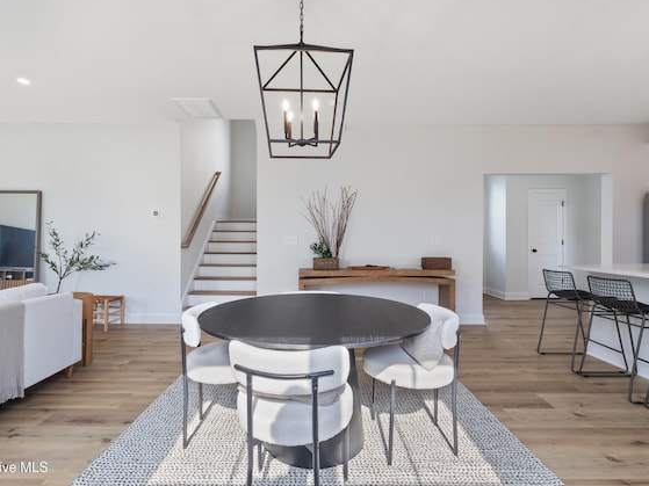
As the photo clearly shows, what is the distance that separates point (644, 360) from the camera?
2.98m

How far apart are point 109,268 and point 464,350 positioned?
4.44m

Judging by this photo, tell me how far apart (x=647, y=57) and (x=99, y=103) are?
5232mm

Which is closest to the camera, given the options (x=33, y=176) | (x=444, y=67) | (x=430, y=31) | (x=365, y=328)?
(x=365, y=328)

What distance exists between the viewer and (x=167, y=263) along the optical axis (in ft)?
15.7

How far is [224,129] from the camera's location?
25.1 ft

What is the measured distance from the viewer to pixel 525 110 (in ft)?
14.2

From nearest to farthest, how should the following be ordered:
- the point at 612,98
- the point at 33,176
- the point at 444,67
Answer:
the point at 444,67
the point at 612,98
the point at 33,176

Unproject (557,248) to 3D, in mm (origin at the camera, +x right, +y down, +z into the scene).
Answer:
(4339, 108, 6963)

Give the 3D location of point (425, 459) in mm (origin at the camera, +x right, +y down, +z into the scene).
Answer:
(517, 1115, 1905)

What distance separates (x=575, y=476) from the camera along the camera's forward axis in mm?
1820

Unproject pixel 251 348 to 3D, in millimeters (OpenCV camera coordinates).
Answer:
(-287, 413, 1430)

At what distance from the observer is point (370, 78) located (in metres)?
3.44

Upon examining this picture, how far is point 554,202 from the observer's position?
6954 mm

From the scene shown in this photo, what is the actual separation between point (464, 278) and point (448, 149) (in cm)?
174

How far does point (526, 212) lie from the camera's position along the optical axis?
6913 mm

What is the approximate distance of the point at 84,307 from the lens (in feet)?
10.3

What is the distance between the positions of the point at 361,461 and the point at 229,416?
91 cm

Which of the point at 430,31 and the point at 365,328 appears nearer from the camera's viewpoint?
the point at 365,328

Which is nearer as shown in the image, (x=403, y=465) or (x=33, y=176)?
(x=403, y=465)

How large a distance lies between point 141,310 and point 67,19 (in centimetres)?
345

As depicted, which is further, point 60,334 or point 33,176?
point 33,176

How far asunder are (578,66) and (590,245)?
15.0ft
